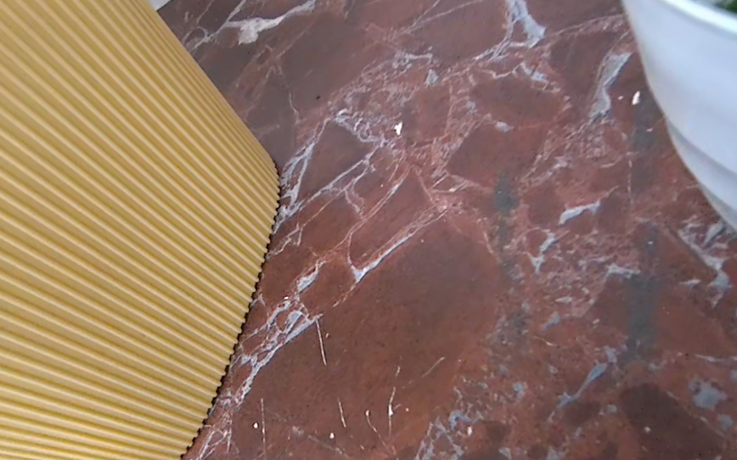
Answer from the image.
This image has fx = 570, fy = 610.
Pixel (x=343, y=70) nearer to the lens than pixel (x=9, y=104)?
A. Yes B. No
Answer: B.
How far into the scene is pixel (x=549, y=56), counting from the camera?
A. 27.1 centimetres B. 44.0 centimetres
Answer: A.
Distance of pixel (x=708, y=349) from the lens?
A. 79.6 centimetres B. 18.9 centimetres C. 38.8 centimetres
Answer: B.
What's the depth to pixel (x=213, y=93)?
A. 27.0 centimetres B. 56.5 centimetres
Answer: A.
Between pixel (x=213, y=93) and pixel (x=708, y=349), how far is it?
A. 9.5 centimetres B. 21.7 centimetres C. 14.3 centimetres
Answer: B.
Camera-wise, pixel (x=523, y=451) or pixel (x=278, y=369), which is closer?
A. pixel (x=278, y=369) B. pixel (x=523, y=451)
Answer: B.
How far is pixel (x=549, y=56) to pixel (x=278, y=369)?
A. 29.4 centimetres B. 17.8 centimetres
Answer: B.
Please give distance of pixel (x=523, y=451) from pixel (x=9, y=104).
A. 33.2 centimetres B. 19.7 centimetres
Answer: B.
